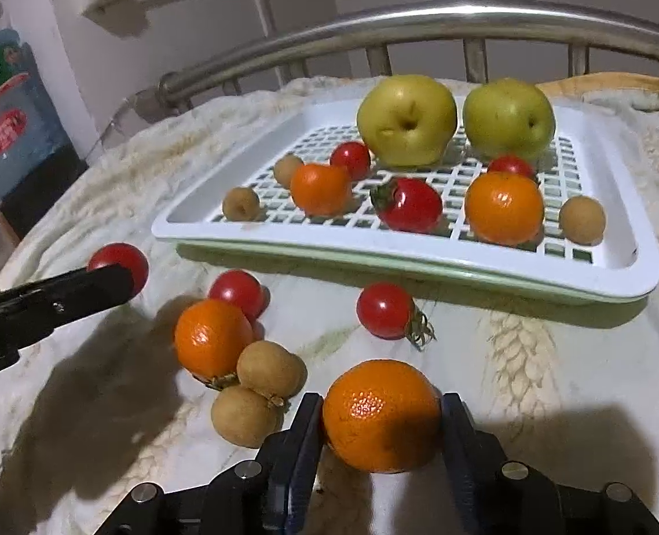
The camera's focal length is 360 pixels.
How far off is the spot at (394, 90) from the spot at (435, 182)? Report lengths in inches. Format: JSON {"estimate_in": 2.8}
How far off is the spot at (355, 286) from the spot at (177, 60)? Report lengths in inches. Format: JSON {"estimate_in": 34.4}
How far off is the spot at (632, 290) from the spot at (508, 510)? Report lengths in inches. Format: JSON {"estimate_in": 3.9}
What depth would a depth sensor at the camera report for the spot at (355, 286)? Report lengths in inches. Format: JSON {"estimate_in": 7.2}
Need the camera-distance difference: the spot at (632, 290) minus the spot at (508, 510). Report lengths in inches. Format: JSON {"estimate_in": 1.7}
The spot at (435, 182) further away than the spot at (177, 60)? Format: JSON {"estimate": false}
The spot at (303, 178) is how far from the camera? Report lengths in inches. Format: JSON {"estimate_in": 8.4}
